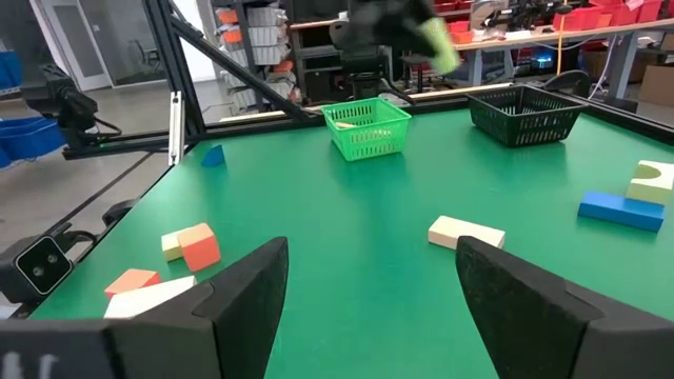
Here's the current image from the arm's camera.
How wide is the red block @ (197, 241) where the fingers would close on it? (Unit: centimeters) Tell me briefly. The estimated width of the red block @ (197, 241) is 3.1 cm.
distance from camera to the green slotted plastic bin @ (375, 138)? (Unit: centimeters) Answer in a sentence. The distance between the lens and the green slotted plastic bin @ (375, 138) is 49.2 cm.
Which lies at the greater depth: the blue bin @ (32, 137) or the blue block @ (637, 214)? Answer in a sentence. Given the blue bin @ (32, 137) and the blue block @ (637, 214), the farther one from the lens is the blue bin.
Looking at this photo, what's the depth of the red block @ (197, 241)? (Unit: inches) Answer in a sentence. The red block @ (197, 241) has a depth from the camera of 12.2 in.
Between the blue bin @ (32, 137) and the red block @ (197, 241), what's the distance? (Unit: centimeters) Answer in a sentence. The segment joining the blue bin @ (32, 137) and the red block @ (197, 241) has a length of 369.3 cm.
